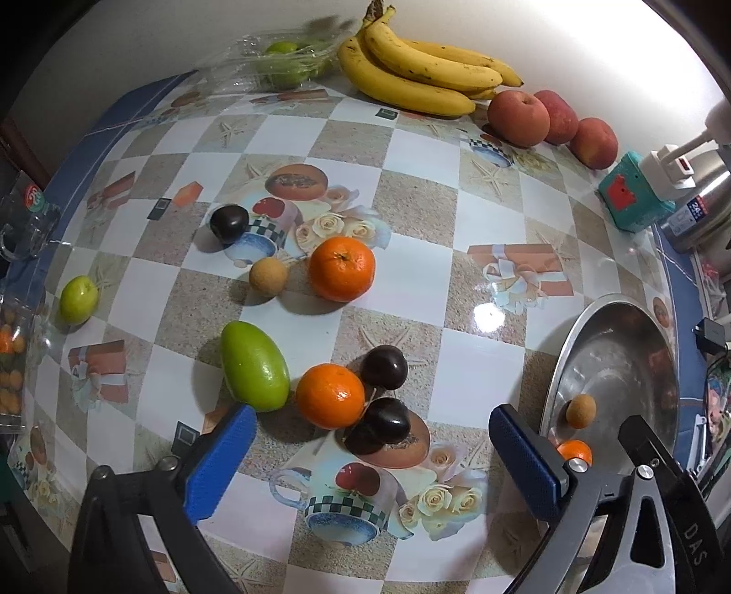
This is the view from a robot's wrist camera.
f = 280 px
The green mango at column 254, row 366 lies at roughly 0.134m from the camera.
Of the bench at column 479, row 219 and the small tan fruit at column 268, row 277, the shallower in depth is the small tan fruit.
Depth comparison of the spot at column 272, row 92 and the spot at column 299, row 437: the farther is the spot at column 272, row 92.
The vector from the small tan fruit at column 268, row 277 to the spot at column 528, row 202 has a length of 0.236m.
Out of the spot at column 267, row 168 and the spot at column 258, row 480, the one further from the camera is the spot at column 267, row 168.
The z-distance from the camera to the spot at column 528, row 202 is 0.219m.
